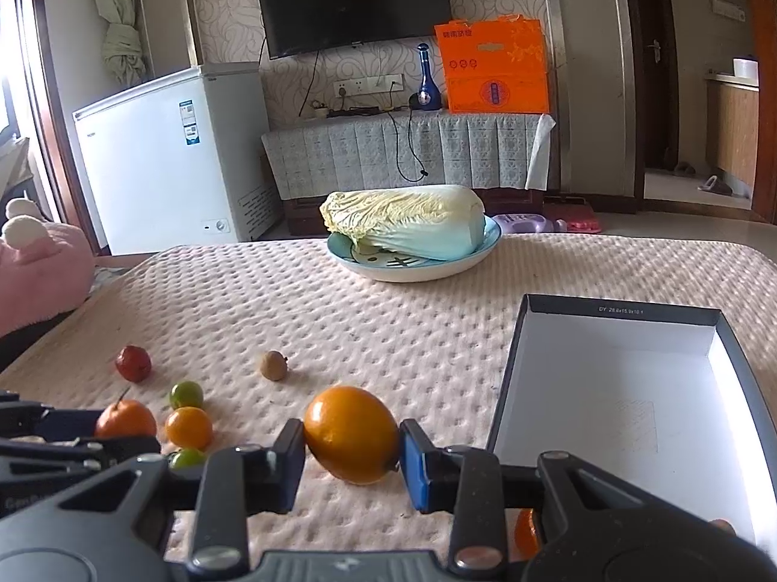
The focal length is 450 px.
From the middle of the image, which direction, right or left, should a sideways sweep go so that it reaches the border having never met the pink plush toy?
right
If the pink plush toy and the smooth orange @ (349, 429) swapped places, which way would the pink plush toy have to move across the image, left or right?
right
Does the smooth orange @ (349, 429) fail to be nearer the camera than the pink plush toy?
no
Making a collage where they overlap and the real depth order is kept, which of the pink plush toy or the smooth orange @ (349, 429) goes in front?
the smooth orange
